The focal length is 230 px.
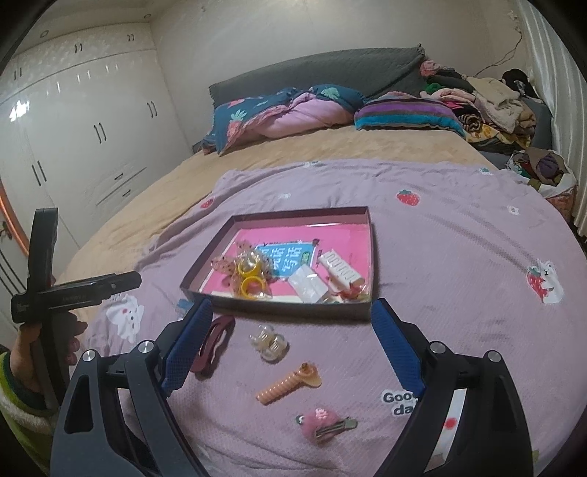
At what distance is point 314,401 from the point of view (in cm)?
20.4

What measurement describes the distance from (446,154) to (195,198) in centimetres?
97.6

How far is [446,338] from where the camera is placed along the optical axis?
0.686ft

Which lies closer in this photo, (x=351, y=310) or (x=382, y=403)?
(x=382, y=403)

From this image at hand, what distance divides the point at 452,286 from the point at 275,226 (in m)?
0.370

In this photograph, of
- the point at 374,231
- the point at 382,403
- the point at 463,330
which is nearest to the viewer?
the point at 382,403

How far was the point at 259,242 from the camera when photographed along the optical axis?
46.5cm

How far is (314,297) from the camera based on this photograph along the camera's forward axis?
303mm

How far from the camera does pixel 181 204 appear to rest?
2.683 ft

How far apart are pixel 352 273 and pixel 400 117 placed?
1.081 metres

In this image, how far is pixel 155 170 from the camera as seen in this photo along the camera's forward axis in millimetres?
2219

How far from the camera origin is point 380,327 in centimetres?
10.3

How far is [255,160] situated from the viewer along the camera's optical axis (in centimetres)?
103.3

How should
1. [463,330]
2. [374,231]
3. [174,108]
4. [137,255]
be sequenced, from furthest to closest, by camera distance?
[174,108] → [137,255] → [374,231] → [463,330]

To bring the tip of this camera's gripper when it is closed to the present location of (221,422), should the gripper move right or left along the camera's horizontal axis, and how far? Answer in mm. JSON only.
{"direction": "left", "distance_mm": 85}

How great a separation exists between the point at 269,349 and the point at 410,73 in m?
2.207

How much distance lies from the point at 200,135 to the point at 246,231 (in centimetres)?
266.4

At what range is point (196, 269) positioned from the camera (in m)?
0.394

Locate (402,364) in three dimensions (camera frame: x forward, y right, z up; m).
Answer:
(0.075, 0.046, -0.051)

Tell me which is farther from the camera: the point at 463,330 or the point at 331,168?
the point at 331,168

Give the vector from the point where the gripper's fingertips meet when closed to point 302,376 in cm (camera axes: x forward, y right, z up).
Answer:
(9.1, 1.2, -11.6)

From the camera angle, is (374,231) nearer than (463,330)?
No

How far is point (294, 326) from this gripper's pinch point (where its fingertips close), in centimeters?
18.0

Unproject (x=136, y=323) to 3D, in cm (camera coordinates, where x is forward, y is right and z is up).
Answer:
(35.3, -31.2, -16.5)

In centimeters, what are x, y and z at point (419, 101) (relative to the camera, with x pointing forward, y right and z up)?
(92.1, 71.4, 77.8)

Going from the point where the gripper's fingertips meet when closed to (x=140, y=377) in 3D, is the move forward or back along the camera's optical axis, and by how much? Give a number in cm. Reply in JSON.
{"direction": "back", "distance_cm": 7.6}

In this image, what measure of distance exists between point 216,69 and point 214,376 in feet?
9.254
